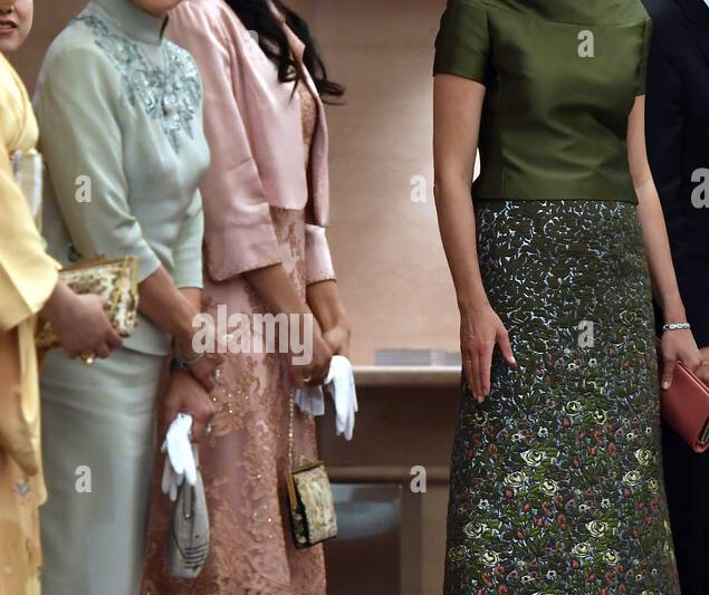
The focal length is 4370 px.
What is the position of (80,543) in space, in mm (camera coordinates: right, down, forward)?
(-347, 311, 5527)

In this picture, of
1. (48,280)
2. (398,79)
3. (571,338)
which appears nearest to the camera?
(48,280)

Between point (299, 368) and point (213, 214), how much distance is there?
31cm

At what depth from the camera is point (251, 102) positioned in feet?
20.3

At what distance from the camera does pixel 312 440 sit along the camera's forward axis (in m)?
6.42

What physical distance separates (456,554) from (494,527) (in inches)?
4.2

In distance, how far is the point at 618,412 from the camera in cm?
719

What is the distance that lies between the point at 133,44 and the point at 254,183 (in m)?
0.44

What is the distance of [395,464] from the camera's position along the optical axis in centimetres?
1108

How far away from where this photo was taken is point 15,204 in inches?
193

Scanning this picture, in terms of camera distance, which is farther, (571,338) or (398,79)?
(398,79)

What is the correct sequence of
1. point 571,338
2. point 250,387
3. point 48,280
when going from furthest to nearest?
1. point 571,338
2. point 250,387
3. point 48,280

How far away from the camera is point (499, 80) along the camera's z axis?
7.23 meters

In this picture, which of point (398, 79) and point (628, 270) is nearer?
point (628, 270)

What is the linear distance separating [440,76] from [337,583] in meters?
3.76

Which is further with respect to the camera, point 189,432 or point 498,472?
point 498,472

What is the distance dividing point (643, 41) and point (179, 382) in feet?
5.74

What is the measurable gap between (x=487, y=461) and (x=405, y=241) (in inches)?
180

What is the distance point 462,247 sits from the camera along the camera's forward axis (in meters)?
7.13

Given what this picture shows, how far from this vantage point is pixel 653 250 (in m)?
7.42

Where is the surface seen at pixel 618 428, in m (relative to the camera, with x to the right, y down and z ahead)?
(0.43, 0.21, 7.18)

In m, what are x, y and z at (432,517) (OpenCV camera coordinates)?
(0.20, 0.55, 10.98)

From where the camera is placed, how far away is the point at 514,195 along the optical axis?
717 centimetres
